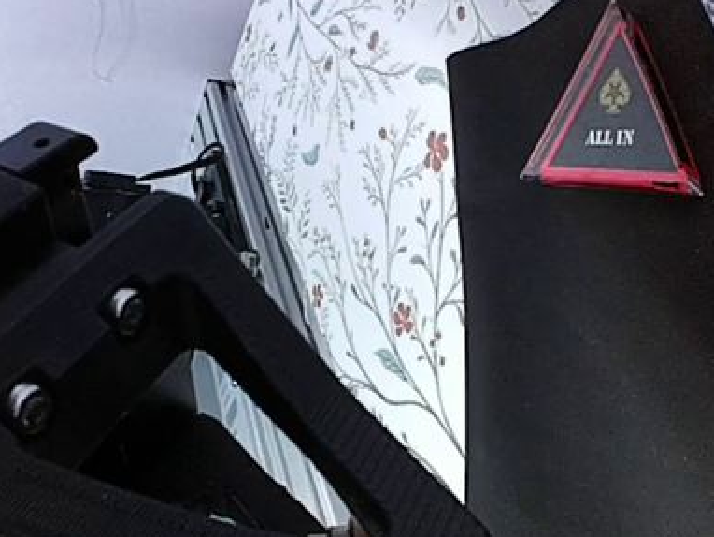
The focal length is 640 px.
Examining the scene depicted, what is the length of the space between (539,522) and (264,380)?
143mm

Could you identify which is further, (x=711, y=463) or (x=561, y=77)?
(x=561, y=77)

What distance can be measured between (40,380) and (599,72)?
180 millimetres

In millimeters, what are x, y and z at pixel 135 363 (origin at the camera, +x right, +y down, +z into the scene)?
(-33, 14, 90)

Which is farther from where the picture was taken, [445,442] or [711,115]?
[445,442]

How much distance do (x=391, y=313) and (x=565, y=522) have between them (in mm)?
139

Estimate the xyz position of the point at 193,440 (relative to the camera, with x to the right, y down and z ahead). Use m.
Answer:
(-0.037, 0.040, 0.140)

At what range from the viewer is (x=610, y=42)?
183 millimetres

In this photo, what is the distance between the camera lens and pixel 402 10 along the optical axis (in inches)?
12.28

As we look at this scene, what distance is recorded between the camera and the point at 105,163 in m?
0.692

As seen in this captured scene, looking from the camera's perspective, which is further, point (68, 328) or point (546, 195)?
point (546, 195)

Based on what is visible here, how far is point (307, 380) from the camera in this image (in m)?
0.089

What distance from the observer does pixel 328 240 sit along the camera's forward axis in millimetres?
364

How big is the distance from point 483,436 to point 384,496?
14.3 centimetres

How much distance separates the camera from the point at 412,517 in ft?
0.257

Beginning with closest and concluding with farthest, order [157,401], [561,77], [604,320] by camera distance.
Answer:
1. [157,401]
2. [604,320]
3. [561,77]

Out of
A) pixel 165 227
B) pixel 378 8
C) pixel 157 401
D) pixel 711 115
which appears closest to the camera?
pixel 165 227

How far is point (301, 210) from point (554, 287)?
0.228 metres

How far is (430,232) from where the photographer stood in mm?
277

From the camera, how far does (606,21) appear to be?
18.3 centimetres

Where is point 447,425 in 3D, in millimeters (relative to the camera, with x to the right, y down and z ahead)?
(37, 63, 252)

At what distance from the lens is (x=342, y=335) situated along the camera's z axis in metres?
0.339

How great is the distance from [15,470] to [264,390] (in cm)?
3.7
